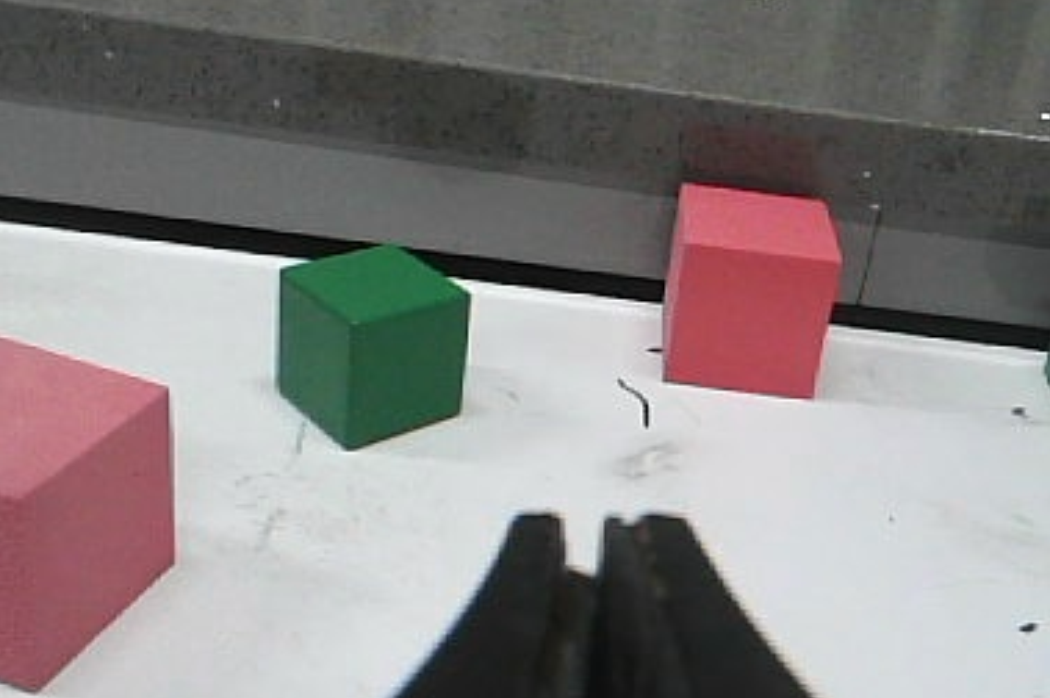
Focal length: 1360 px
<question>Identify the one closer to the camera: the pink cube located at [4, 505] or the green cube located at [372, 342].</question>
<answer>From the camera's viewpoint, the closer of the pink cube located at [4, 505] and the green cube located at [372, 342] is the pink cube.</answer>
<question>what's the real distance the green cube located at [372, 342] to the pink cube located at [4, 505]</question>
<answer>The Euclidean distance from the green cube located at [372, 342] to the pink cube located at [4, 505] measures 5.7 in.</answer>
<question>How wide does the hand have to open to take the green cube located at [372, 342]?</question>
<answer>The breadth of the green cube located at [372, 342] is about 2.5 in.</answer>
